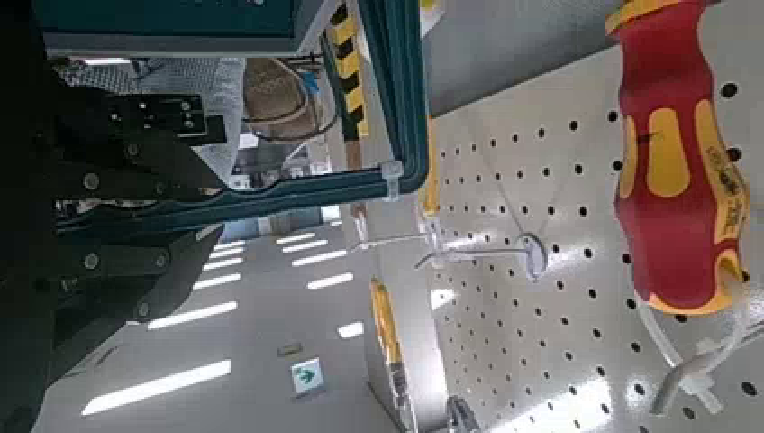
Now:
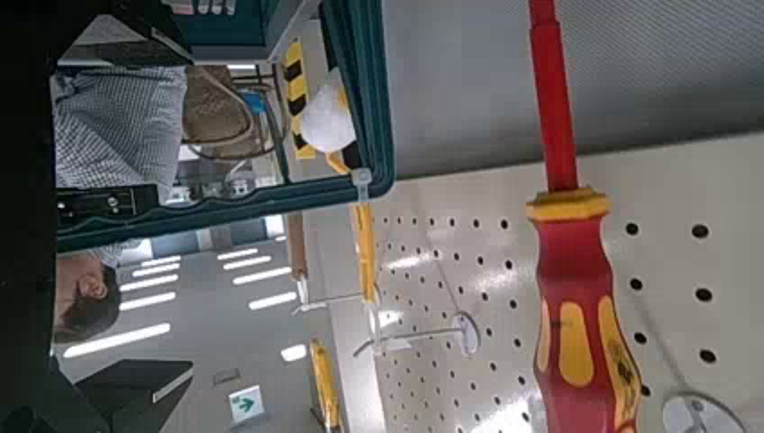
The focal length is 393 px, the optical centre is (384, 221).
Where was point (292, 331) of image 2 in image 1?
[348, 309]
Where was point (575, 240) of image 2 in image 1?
[665, 35]
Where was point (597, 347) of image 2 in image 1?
[694, 152]
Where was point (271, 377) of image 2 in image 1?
[329, 351]
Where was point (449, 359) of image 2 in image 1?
[512, 289]
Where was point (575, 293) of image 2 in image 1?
[667, 98]
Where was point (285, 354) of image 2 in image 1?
[342, 332]
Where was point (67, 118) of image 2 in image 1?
hidden
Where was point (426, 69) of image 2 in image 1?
out of view
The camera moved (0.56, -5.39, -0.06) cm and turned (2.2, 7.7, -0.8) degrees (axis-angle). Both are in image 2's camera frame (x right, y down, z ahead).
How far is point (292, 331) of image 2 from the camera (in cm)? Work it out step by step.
Same point in image 1: (348, 309)
Lens distortion: small
Without the rotation = (348, 309) rotated by (-2.2, -7.7, 0.8) degrees = (292, 326)
Parallax in y = 326 - 331 = -5 px, too small to triangulate
Estimated depth ≈ 358.8 cm
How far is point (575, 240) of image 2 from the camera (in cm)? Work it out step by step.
Same point in image 1: (665, 35)
Lens distortion: small
Without the rotation = (665, 35) rotated by (-2.2, -7.7, 0.8) degrees = (590, 70)
Parallax in y = 70 - 240 = -170 px
Pixels from centre = 70 - 221 = -151 px
Depth = (focal length * move down - pixels from centre * move ahead) / parallax = (393 * (-5.39) - (-151) * (-0.06)) / (-170) = (-2118.27 - 9.06) / (-170) = -2127.33 / (-170) = 12.5 cm
